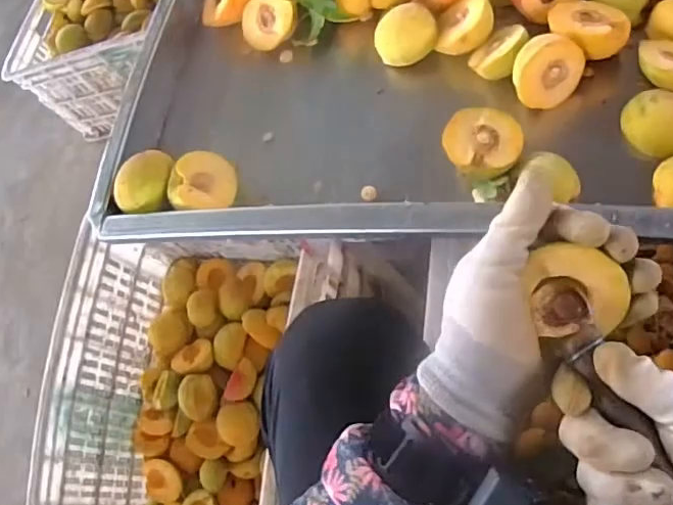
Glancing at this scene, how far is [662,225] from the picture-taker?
380mm

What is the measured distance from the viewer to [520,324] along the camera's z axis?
0.304 metres

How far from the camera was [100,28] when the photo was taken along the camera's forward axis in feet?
3.587

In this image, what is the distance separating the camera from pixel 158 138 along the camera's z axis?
634 millimetres

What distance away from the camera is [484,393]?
0.311 m

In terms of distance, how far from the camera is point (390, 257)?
0.649 m

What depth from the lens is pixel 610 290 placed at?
302mm

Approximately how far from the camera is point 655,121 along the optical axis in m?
0.429

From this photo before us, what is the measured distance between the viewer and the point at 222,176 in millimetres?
558
